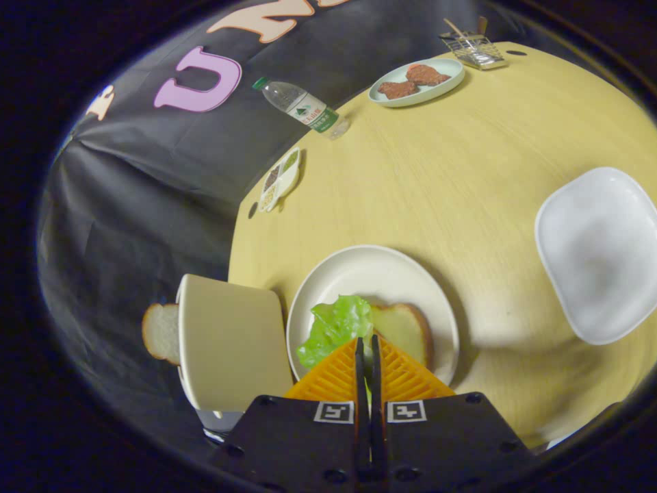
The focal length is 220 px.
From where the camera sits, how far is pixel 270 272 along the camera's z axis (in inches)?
16.98

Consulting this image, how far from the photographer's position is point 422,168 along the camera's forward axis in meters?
0.250

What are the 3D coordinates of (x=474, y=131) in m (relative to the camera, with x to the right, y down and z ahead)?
(0.175, -0.175, 0.206)

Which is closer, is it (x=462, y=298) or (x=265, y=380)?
(x=462, y=298)

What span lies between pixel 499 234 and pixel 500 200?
4.1cm

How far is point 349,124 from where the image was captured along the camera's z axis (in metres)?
0.429

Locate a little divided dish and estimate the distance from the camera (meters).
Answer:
(280, 180), 0.528 meters

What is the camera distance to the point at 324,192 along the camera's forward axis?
0.392 metres

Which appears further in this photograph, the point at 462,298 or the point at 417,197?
the point at 417,197

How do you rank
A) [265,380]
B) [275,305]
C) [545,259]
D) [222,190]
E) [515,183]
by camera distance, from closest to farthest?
1. [545,259]
2. [515,183]
3. [265,380]
4. [275,305]
5. [222,190]

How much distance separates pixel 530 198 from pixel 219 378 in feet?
1.304

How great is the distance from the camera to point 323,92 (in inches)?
22.17

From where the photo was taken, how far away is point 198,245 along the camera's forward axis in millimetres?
826

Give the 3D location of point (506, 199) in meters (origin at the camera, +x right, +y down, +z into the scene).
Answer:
(0.165, -0.055, 0.160)

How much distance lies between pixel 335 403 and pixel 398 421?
1.00 inches

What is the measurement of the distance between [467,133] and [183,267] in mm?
994

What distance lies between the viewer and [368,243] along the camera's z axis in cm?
27.0

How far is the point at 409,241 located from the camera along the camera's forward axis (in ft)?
0.748
